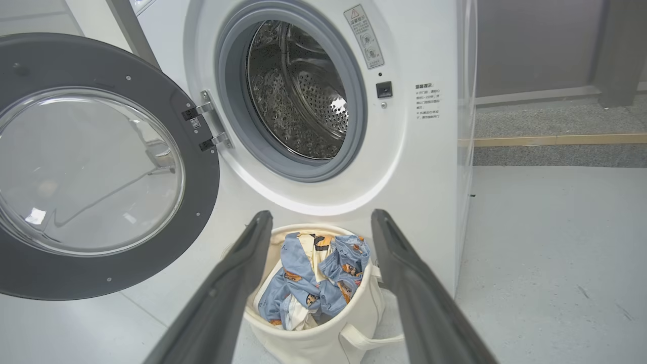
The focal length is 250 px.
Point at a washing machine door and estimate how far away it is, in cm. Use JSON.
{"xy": [201, 177], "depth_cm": 57.6}
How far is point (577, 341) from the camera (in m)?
0.429
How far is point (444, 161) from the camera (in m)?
0.371
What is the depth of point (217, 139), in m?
0.596
